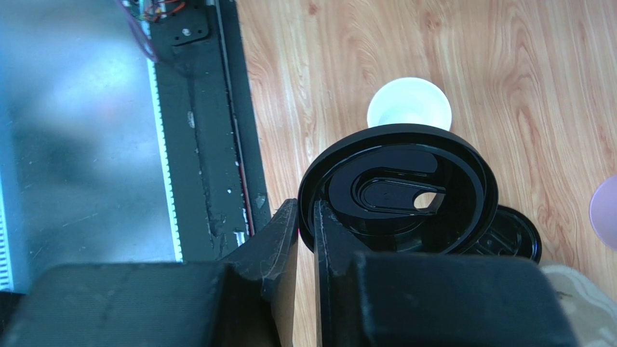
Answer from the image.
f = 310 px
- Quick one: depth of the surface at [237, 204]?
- About 47.6 cm from the camera.
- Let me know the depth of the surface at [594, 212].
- Estimated at 37.5 cm.
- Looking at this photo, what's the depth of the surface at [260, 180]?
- The depth is 48.0 cm.
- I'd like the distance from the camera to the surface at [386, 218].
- Approximately 16.1 cm.
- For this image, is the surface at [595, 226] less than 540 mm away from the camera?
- yes
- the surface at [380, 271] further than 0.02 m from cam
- yes
